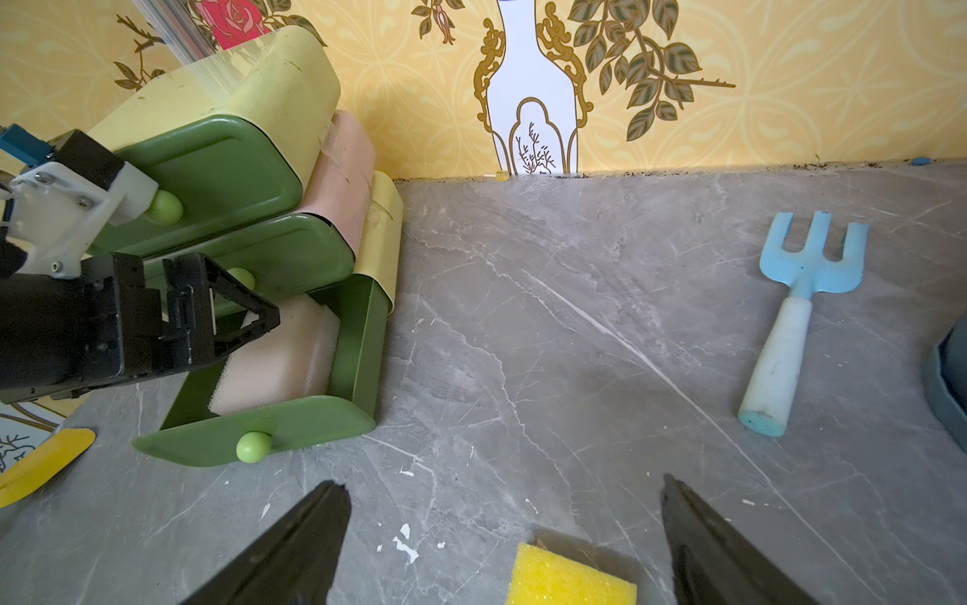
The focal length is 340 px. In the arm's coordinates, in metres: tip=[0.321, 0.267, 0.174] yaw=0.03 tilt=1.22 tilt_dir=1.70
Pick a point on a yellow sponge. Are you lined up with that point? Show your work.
Yellow sponge: at (552, 581)
Going straight down, the gripper lands at: (561, 574)
Gap right in the picture ≈ -0.006 m
Gap up in the picture ≈ -0.003 m
Picture right, in the arm's axes = (cos(yaw), sin(yaw)) = (cos(0.03), sin(0.03)) = (1.000, 0.030)
Picture up, in the arm's axes = (-sin(yaw), cos(yaw)) = (-0.030, 1.000)
Move = gap right × picture right + gap up × picture up = -0.006 × (1.000, 0.030) + (-0.003) × (-0.030, 1.000) = (-0.006, -0.003) m
New position = tip + move = (0.321, 0.267) + (-0.006, -0.003) = (0.315, 0.264) m
Length of the move = √((-0.006)² + (-0.003)²) = 0.007 m
Lined up (within 0.02 m)? 0.007 < 0.02, so yes
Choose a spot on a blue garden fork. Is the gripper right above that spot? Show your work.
Blue garden fork: at (804, 269)
Going straight down, the gripper lands at: (561, 574)
Gap right in the picture ≈ 0.216 m
Gap up in the picture ≈ 0.176 m
Picture right, in the arm's axes = (cos(yaw), sin(yaw)) = (cos(0.03), sin(0.03)) = (1.000, 0.030)
Picture up, in the arm's axes = (-sin(yaw), cos(yaw)) = (-0.030, 1.000)
Move = gap right × picture right + gap up × picture up = 0.216 × (1.000, 0.030) + 0.176 × (-0.030, 1.000) = (0.211, 0.182) m
New position = tip + move = (0.321, 0.267) + (0.211, 0.182) = (0.532, 0.449) m
Length of the move = √(0.211² + 0.182²) = 0.279 m
Lined up (within 0.02 m)? 0.279 ≥ 0.02, so no
